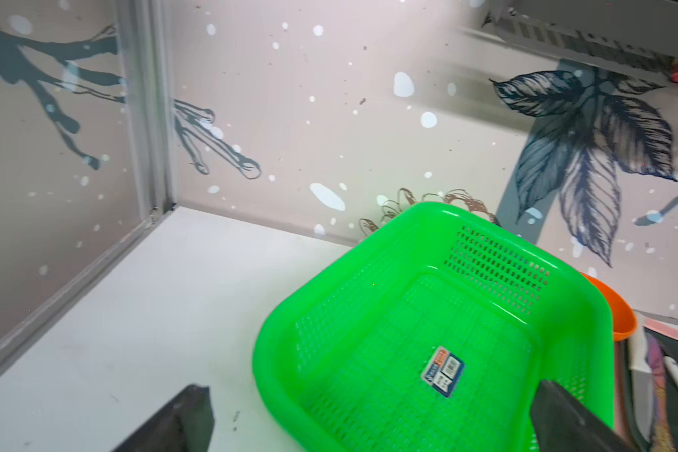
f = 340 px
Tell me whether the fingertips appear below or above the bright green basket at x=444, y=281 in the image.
below
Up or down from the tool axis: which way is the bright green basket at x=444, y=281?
down
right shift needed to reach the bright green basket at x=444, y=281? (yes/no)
yes
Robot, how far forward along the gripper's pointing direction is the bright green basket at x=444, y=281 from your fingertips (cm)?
34.3 cm
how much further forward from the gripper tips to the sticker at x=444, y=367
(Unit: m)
0.206 m
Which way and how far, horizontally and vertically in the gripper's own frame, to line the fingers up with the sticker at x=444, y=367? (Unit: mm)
82 mm to the right and 244 mm down
